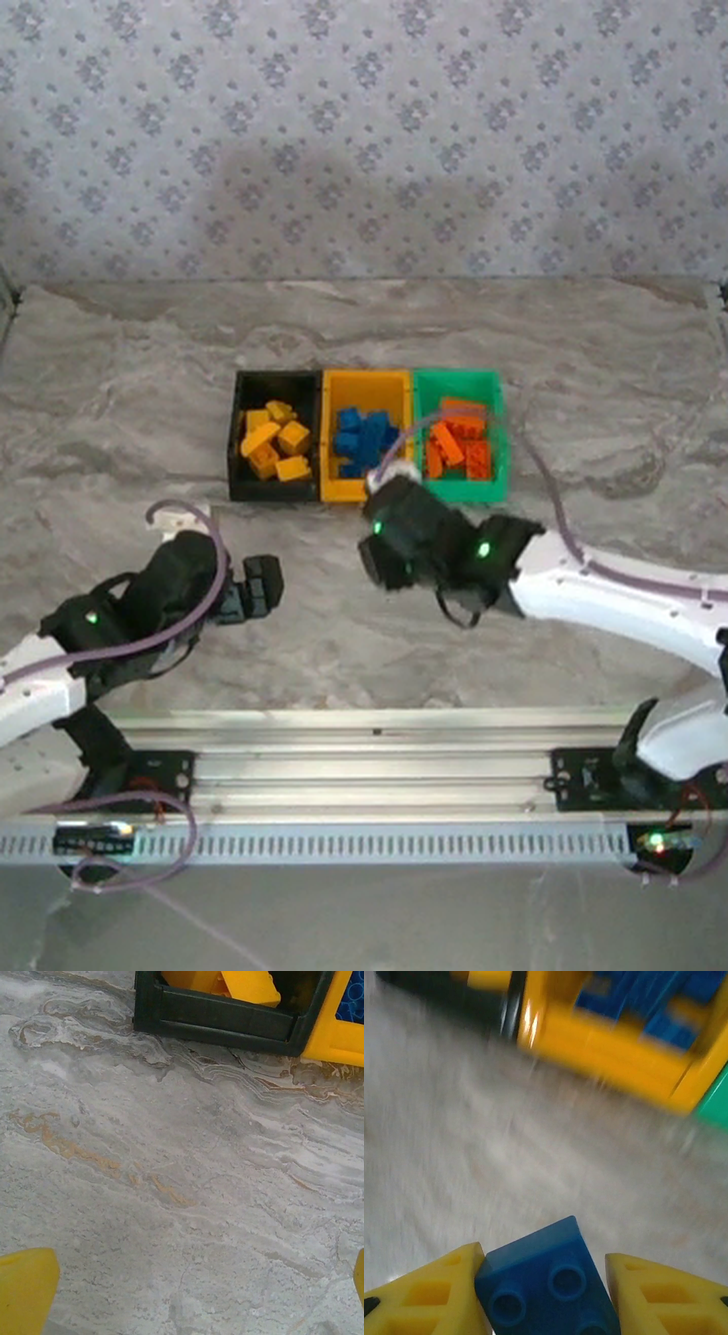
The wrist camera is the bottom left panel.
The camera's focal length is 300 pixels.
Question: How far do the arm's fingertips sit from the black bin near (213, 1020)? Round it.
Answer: 15 cm

